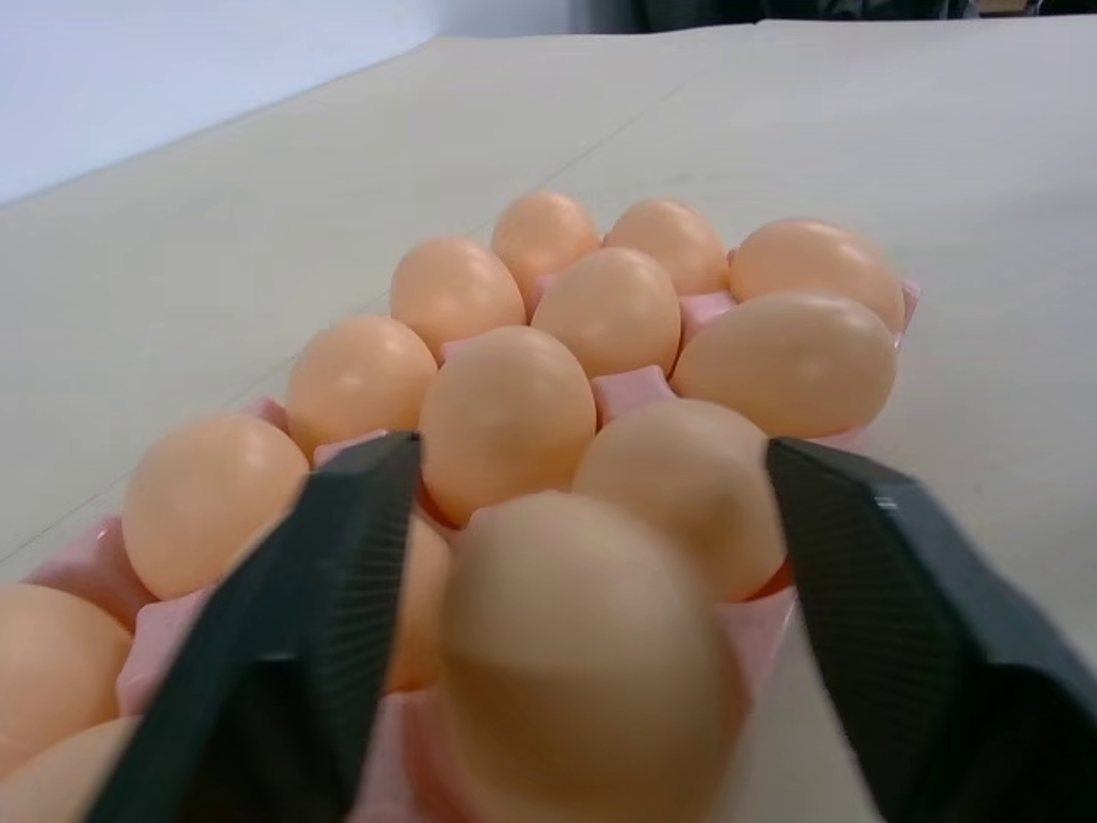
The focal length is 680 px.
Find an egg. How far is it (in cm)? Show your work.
Location: (801, 360)
Edge pixels: (710, 323), (885, 401)
Span in pixels = sqrt((885 - 710)^2 + (401 - 323)^2) = 192 px
Actual span ≈ 4.0 cm
Distance from the camera = focal length * actual span / span in pixels = 680 * 4.0 / 192 = 14.2 cm
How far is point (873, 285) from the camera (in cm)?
16.9
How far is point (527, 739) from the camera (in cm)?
7.8
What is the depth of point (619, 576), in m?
0.09
